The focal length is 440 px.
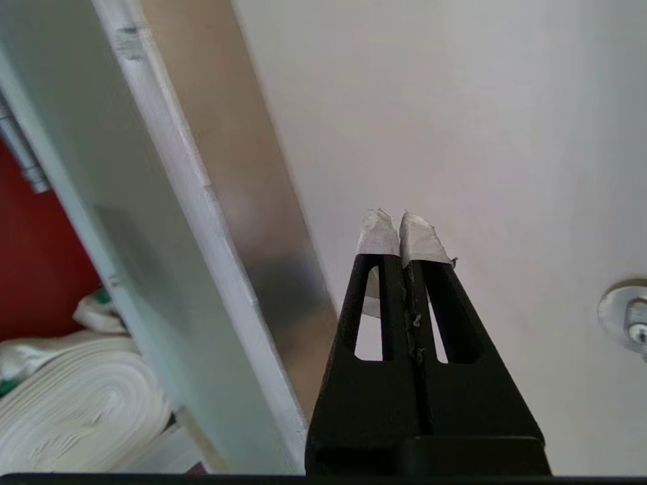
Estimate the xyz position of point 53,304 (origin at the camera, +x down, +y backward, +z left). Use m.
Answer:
(0.098, -0.733, 0.425)

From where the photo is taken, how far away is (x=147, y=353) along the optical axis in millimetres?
677

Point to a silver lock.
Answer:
[645,317]

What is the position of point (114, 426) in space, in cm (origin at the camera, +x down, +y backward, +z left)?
(27.4, -68.1, 30.9)

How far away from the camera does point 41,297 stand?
28.43 inches

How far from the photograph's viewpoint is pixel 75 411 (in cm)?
65.3

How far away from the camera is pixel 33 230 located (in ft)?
2.334

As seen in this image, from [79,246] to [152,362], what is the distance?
23.5 cm

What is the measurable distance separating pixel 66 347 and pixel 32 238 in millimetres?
184

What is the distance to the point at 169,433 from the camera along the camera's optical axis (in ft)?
2.311

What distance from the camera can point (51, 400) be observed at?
0.634 metres

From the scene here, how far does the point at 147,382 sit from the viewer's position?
711mm

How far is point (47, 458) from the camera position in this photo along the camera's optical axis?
0.628 meters

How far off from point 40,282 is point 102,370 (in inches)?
6.93

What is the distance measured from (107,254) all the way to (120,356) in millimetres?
181
